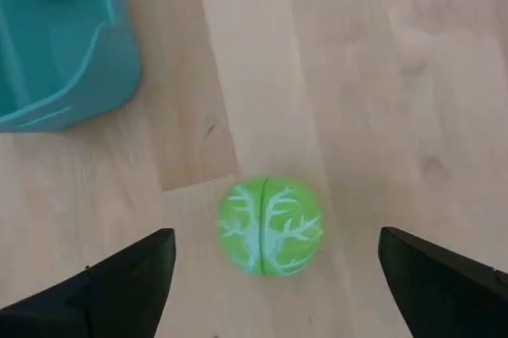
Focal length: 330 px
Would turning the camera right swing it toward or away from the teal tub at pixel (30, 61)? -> Away from.
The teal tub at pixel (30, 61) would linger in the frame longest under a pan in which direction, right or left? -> Left.
